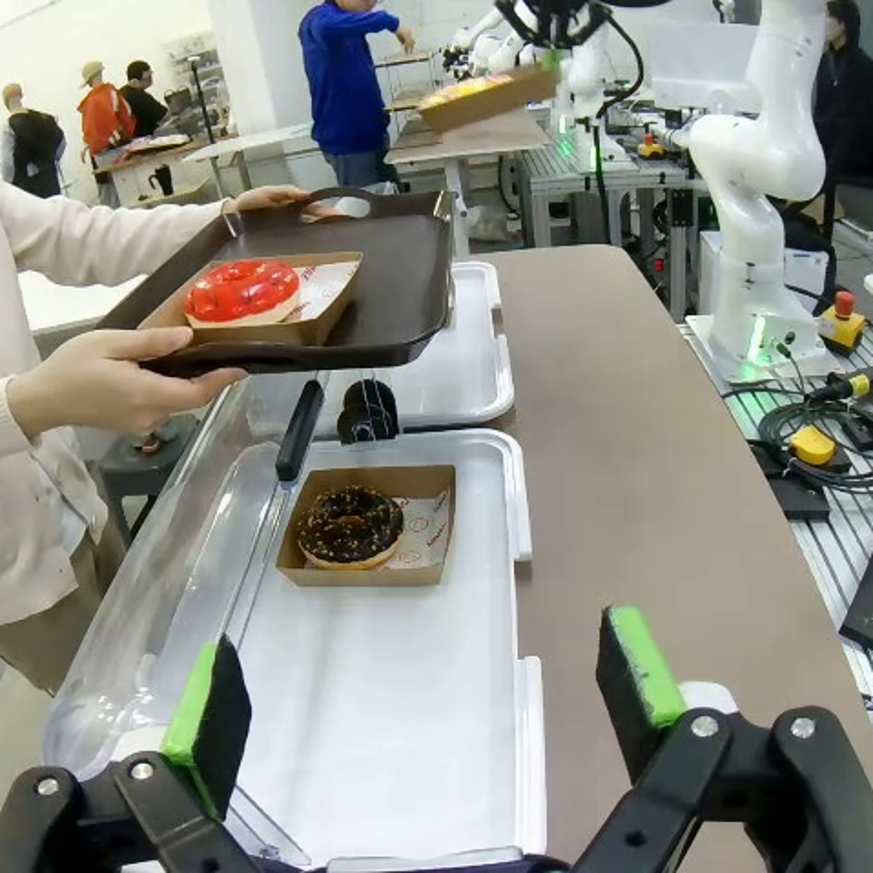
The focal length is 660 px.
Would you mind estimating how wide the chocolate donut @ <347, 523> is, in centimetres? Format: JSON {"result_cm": 8.8}
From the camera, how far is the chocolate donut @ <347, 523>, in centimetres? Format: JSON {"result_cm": 56.6}
